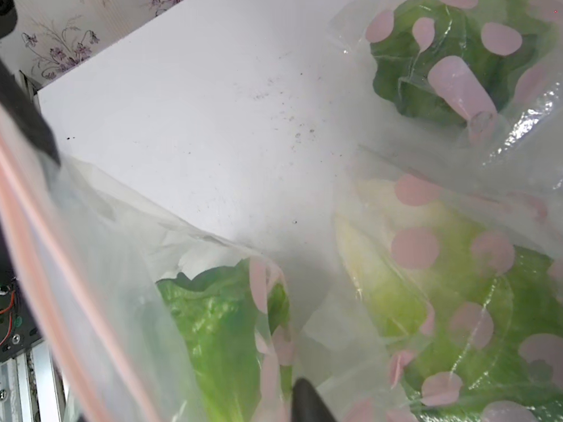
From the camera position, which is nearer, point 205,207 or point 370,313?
point 370,313

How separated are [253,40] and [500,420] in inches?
16.44

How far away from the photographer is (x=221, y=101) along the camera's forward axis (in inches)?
17.83

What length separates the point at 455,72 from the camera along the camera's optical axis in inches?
11.87

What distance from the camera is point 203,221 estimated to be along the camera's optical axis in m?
0.398

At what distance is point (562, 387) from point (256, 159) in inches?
11.08

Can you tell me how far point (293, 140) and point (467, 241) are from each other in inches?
8.20

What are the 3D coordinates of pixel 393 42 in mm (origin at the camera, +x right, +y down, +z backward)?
(86, -129, -328)

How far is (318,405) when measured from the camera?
0.292 feet

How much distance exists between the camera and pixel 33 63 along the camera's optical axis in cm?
54.6

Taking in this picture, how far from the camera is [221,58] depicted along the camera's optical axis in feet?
1.572

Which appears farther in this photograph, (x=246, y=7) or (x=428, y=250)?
(x=246, y=7)

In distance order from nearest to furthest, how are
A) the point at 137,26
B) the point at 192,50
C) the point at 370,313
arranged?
1. the point at 370,313
2. the point at 192,50
3. the point at 137,26

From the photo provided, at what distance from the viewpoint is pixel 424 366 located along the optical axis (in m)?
0.251

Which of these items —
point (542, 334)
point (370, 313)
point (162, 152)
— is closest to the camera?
point (542, 334)

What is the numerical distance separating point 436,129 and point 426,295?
0.199m

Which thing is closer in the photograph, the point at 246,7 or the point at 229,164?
the point at 229,164

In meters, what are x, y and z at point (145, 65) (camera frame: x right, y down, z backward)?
(-0.189, -0.190, -0.495)

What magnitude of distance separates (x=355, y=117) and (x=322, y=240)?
13.0 cm

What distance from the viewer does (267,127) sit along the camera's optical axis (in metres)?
0.429

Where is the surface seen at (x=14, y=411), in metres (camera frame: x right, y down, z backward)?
(-0.264, 0.186, -0.344)

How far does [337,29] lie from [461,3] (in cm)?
8.9

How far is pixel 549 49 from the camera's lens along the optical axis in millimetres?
296
